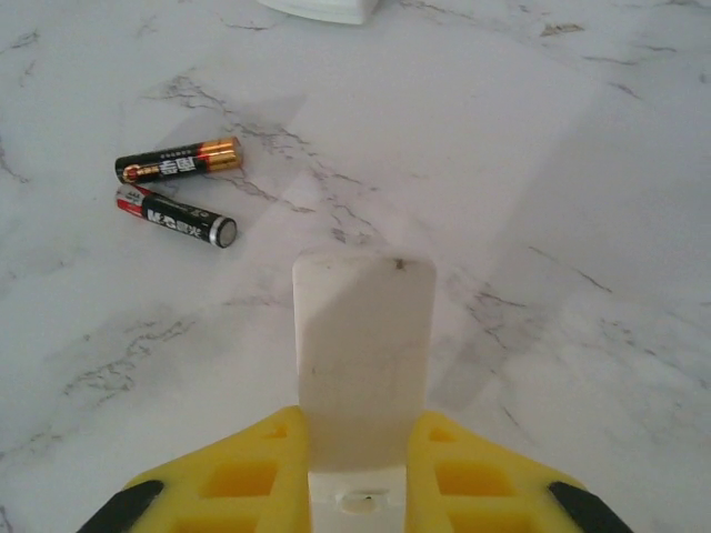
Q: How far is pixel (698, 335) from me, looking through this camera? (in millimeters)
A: The camera is 114 mm from pixel (698, 335).
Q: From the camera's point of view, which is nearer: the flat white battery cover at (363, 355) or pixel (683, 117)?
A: The nearer one is the flat white battery cover at (363, 355).
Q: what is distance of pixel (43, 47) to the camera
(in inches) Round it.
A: Close to 7 in.
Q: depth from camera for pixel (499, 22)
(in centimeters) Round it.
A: About 16 cm.
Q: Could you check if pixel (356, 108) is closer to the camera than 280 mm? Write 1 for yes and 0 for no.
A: 1
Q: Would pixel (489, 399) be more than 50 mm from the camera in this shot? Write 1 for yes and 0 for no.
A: 1
